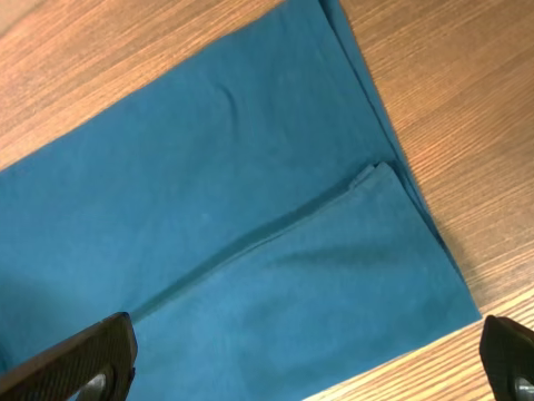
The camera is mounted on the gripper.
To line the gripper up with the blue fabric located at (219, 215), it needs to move 94 millimetres left.
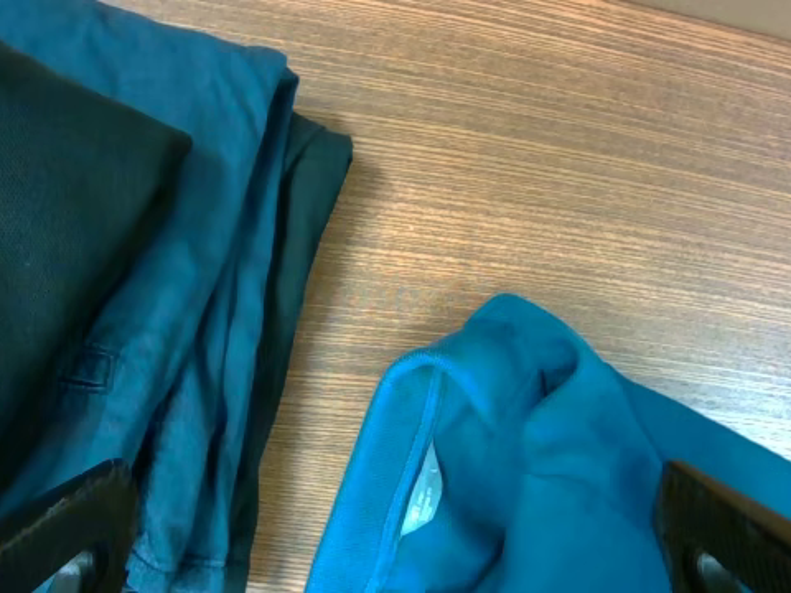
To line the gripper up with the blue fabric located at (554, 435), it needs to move 74 millimetres right.
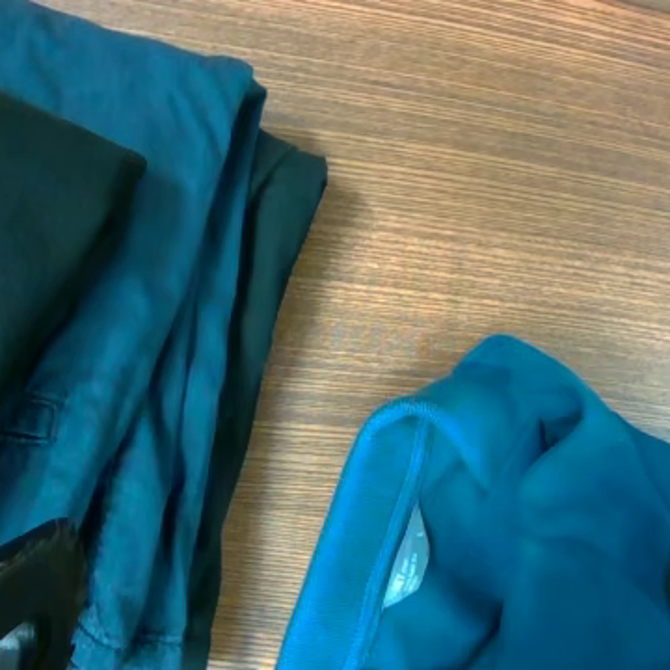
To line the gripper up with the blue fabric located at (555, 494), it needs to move 74 millimetres right.
